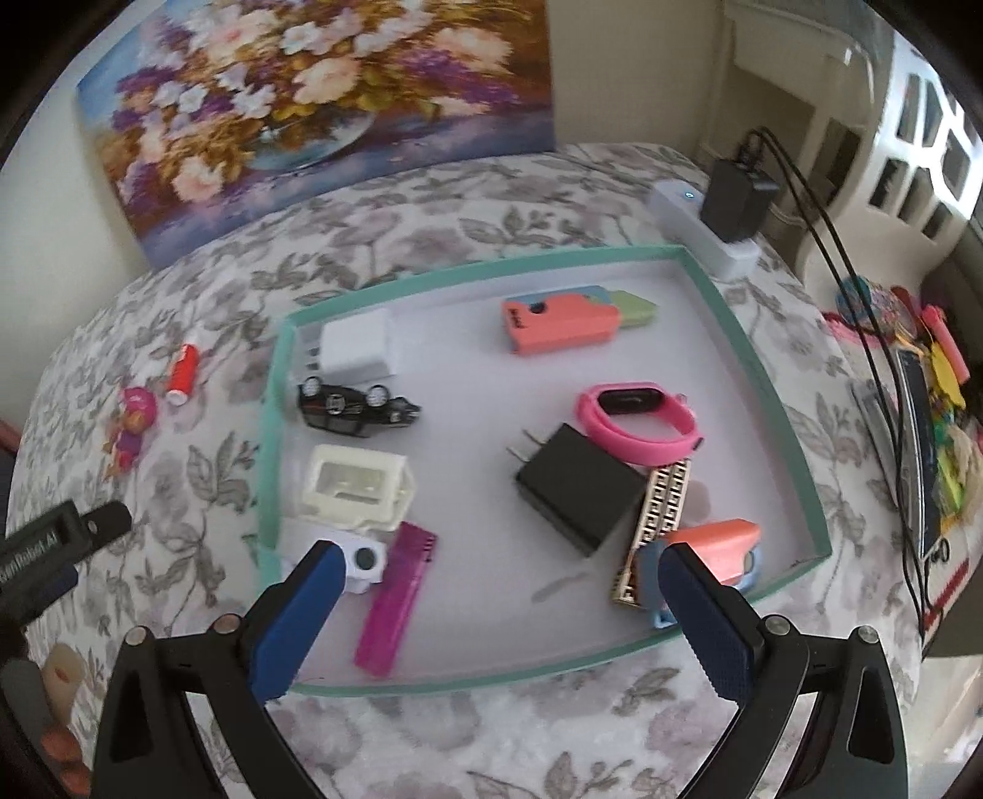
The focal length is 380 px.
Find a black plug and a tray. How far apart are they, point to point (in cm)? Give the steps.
Black plug: at (582, 489), depth ~ 16.2 cm
Tray: at (510, 603), depth ~ 17.0 cm
Gap across the image ~ 6.5 cm
Depth gap = 17.0 - 16.2 = 0.8 cm
Total distance = sqrt(gap across the image**2 + depth gap**2) = sqrt(6.5**2 + 0.8**2) = 6.5 cm
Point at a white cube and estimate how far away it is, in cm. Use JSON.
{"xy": [356, 345], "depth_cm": 20.7}
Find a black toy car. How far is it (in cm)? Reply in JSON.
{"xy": [336, 409], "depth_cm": 18.7}
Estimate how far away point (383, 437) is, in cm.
20.9
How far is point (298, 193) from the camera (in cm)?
34.2
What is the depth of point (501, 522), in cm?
18.6
